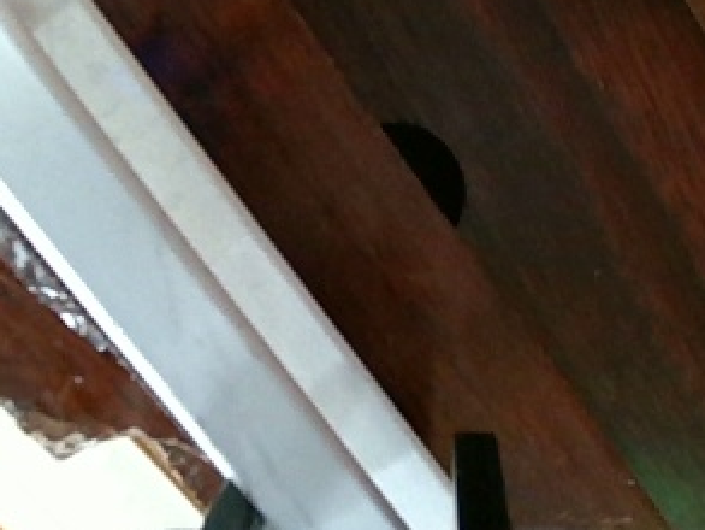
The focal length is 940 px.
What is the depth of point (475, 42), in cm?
26.5
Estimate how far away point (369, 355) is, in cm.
17.1
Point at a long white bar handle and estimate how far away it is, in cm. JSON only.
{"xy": [133, 246], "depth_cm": 12.4}
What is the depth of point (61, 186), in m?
0.121
